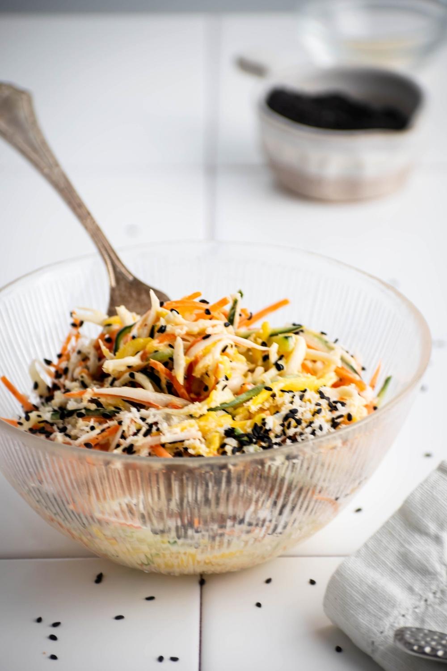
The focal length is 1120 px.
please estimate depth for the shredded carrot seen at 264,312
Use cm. 54.9
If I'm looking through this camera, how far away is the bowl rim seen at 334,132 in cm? 76.5
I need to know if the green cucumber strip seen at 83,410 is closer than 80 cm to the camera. yes
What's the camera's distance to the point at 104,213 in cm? 79.2
